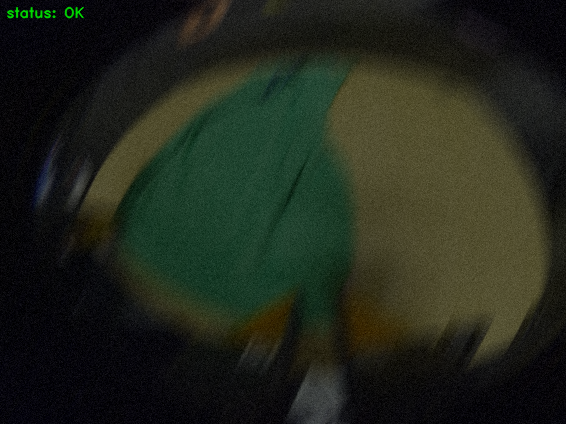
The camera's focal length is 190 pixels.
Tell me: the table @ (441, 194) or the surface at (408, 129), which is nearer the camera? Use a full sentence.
In this photo, of the table @ (441, 194) and the surface at (408, 129), the one closer to the camera is the table @ (441, 194).
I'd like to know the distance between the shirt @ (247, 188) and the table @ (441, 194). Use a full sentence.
Going straight from the shirt @ (247, 188) to the table @ (441, 194) covers 19.9 centimetres.
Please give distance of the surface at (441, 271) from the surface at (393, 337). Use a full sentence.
The distance separating the surface at (441, 271) and the surface at (393, 337) is roughly 9.1 centimetres.
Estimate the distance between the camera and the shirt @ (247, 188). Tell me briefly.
The camera is separated from the shirt @ (247, 188) by 18.6 centimetres.
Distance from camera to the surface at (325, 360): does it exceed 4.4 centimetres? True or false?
true
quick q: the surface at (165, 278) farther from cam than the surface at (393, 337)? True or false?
true
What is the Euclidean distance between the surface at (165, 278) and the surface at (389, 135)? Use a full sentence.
The surface at (165, 278) and the surface at (389, 135) are 31.8 centimetres apart.
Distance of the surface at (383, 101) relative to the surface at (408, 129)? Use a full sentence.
The 3D distance between the surface at (408, 129) and the surface at (383, 101) comes to 8.9 centimetres.
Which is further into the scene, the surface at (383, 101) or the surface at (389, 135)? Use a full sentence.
As for the surface at (383, 101) and the surface at (389, 135), the farther away is the surface at (383, 101).
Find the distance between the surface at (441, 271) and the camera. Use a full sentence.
Looking through the camera, the surface at (441, 271) is about 11.1 centimetres away.
